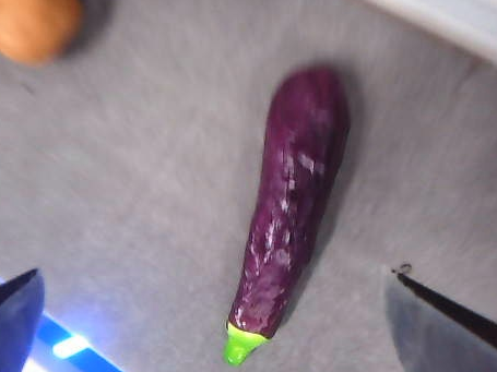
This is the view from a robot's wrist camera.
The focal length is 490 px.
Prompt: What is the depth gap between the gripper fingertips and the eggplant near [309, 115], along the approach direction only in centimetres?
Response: Roughly 12.7 centimetres

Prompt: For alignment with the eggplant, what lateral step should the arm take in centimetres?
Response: Right by 4.5 centimetres

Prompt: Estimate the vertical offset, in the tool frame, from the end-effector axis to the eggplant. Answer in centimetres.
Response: Up by 1.7 centimetres

